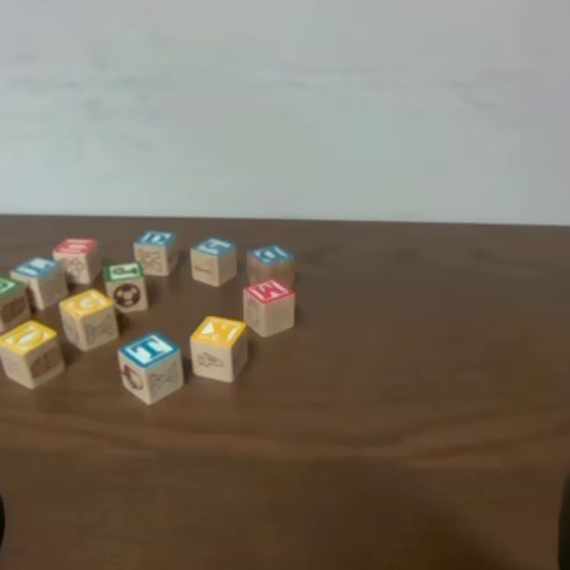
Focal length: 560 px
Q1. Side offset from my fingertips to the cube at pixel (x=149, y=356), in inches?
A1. left: 3.2 inches

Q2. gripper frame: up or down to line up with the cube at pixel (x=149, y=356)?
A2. down

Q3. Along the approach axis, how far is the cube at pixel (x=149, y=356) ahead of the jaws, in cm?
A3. 23.6 centimetres

